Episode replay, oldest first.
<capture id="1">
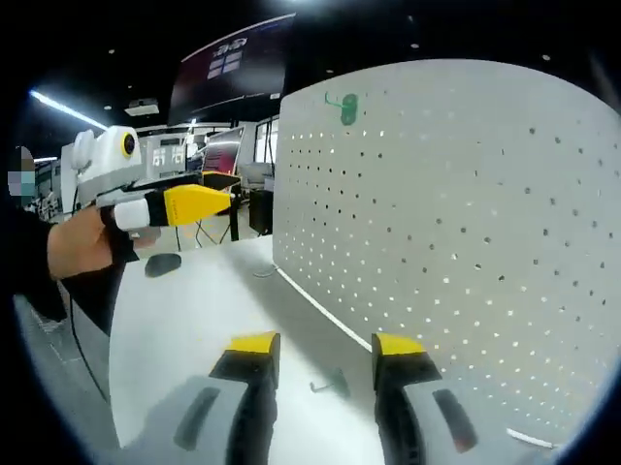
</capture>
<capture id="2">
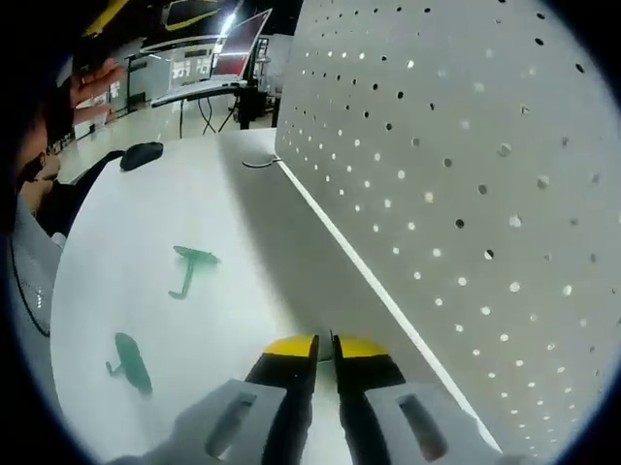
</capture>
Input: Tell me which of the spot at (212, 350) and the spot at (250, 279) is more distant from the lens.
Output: spot at (250, 279)
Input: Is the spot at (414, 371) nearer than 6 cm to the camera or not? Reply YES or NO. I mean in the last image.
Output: NO
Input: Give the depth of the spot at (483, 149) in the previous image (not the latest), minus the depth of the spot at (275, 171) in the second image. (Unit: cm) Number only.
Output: -17
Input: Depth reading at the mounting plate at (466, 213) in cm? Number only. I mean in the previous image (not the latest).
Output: 15
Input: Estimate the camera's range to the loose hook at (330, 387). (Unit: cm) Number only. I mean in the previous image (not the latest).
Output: 20
